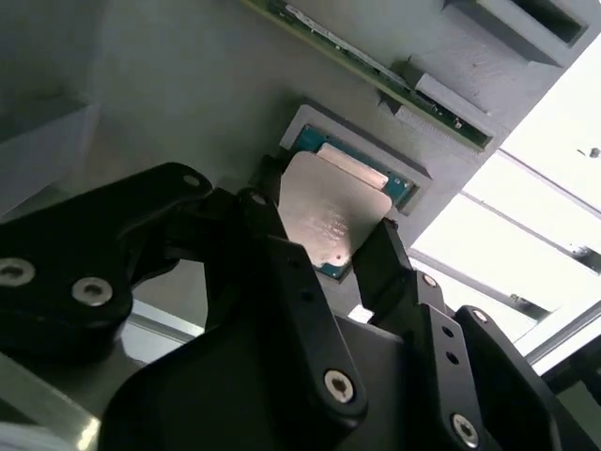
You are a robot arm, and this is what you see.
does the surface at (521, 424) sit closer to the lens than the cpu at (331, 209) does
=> yep
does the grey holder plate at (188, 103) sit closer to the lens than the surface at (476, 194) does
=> yep
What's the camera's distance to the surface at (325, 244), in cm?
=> 15.0 centimeters
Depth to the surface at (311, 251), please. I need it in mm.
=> 152 millimeters
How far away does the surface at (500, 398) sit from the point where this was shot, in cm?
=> 9.0 centimeters
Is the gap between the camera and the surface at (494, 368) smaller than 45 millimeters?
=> nope
